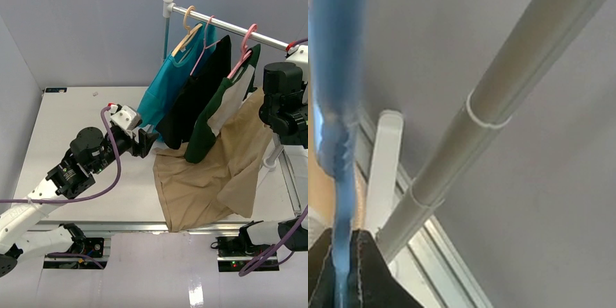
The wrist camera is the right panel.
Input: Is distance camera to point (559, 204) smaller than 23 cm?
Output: No.
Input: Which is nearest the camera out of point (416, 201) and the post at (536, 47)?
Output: The post at (536, 47).
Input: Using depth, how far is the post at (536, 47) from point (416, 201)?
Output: Approx. 16.8 cm.
